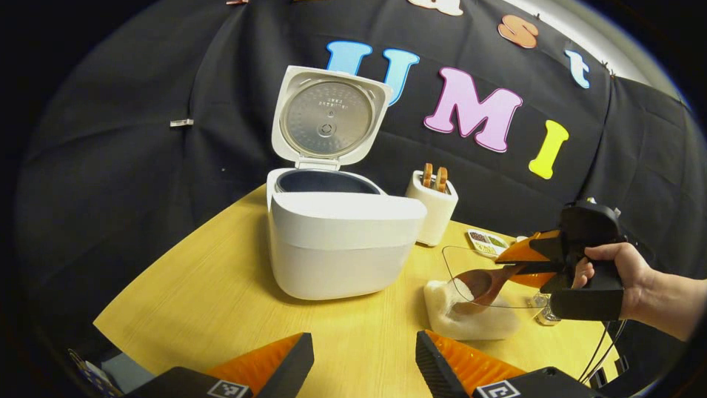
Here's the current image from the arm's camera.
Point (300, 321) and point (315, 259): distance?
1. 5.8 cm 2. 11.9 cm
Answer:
2. 11.9 cm
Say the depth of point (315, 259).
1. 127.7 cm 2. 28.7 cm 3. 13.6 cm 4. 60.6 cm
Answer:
2. 28.7 cm
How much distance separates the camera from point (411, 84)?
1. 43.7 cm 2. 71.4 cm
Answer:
2. 71.4 cm
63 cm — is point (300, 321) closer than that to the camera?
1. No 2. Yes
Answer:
2. Yes
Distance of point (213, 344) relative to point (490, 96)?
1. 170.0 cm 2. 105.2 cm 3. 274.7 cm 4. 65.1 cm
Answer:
2. 105.2 cm
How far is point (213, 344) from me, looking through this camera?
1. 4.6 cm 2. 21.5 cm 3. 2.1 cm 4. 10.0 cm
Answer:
2. 21.5 cm
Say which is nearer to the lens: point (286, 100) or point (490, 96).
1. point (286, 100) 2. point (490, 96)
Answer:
1. point (286, 100)
